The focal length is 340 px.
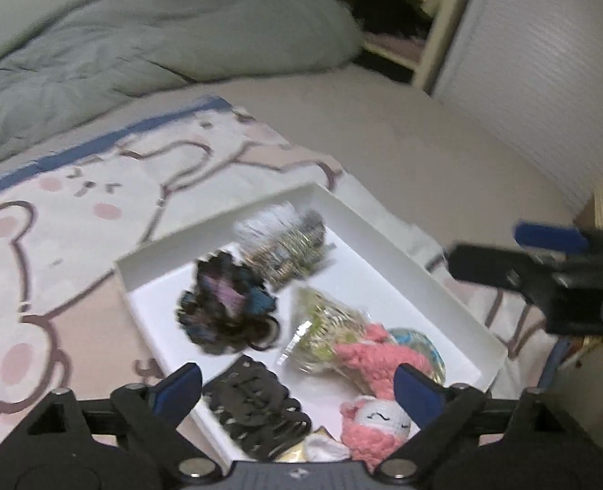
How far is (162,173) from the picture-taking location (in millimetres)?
481

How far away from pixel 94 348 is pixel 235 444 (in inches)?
6.47

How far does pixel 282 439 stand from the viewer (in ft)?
0.735

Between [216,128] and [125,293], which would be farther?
[216,128]

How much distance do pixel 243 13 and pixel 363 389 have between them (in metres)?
1.089

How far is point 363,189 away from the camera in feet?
1.671

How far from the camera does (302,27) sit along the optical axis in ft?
3.059

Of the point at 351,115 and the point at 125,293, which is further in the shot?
the point at 351,115

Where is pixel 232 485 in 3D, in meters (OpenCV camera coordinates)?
(-0.013, 0.044, 0.050)

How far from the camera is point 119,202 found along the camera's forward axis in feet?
1.392

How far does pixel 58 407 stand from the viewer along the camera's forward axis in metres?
0.070

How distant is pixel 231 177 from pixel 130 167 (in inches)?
6.44

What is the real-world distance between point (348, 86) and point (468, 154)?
1.306 ft

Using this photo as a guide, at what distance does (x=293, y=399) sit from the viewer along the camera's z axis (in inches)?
9.97

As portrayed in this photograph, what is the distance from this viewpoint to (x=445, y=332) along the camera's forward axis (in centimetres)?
35.1

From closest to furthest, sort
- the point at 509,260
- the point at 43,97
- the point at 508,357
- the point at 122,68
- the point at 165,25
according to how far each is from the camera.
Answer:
the point at 509,260 < the point at 508,357 < the point at 43,97 < the point at 122,68 < the point at 165,25

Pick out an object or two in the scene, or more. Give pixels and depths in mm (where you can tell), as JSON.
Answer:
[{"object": "white box", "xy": [408, 262], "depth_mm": 366}, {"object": "pink crochet doll", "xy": [374, 396], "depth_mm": 247}, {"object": "dark ruffled scrunchie", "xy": [226, 305], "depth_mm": 284}, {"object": "bagged hair tie", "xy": [326, 335]}, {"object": "white slatted door", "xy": [550, 93], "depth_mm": 733}]

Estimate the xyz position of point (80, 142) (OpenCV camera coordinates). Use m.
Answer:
(-0.407, -0.206, 0.521)
